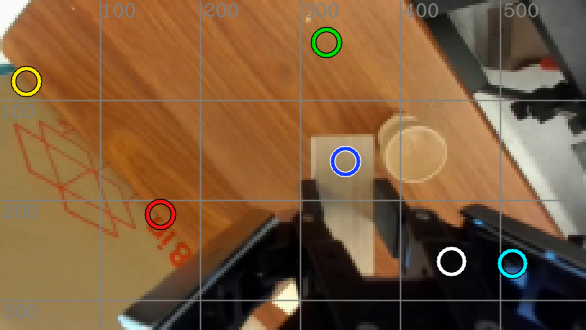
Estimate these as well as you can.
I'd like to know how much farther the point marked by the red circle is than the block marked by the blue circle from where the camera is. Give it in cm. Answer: Roughly 21.6 cm.
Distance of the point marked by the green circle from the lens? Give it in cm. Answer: Roughly 30.9 cm.
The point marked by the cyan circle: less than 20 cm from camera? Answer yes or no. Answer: Yes.
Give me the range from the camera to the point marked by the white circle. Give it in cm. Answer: Roughly 9.5 cm.
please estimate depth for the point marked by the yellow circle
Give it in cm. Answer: Roughly 35.8 cm.
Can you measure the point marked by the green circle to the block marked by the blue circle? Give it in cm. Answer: Roughly 17.1 cm.
